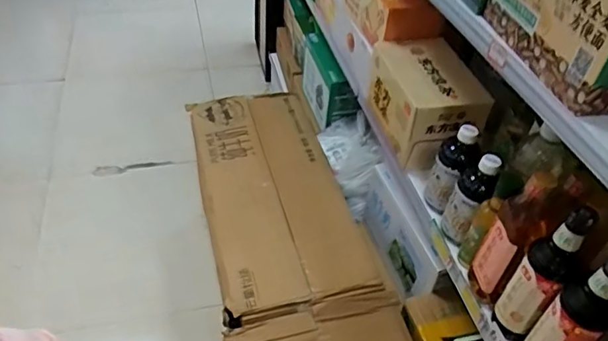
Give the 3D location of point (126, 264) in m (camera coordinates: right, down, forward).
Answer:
(-0.646, 0.343, 1.866)

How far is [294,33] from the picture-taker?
197.0 cm

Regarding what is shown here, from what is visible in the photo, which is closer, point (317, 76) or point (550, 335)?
point (550, 335)

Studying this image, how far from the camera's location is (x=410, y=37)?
1090mm

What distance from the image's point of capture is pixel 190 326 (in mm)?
1437

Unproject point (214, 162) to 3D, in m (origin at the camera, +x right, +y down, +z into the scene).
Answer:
(-0.214, -0.020, 1.232)

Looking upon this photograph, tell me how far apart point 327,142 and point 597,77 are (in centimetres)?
99.7

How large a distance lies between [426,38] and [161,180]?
1.105 meters

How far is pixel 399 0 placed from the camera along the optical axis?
102.4cm

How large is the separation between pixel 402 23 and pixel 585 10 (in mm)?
545

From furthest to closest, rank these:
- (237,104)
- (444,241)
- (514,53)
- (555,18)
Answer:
1. (237,104)
2. (444,241)
3. (514,53)
4. (555,18)

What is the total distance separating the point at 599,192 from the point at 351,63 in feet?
2.310

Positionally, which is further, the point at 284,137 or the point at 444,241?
the point at 284,137

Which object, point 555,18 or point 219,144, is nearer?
point 555,18

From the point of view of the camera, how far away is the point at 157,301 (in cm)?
191.2

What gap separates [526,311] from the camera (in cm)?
69.4

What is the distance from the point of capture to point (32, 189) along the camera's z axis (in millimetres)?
1709

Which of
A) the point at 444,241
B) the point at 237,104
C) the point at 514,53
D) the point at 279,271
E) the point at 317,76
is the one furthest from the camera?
the point at 317,76

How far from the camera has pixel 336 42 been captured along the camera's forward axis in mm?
1329

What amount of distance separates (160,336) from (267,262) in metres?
0.618

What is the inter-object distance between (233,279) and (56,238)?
109.1cm

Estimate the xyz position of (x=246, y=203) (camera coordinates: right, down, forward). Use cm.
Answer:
(-12.4, 7.1, 111.0)

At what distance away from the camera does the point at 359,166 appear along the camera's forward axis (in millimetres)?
1350
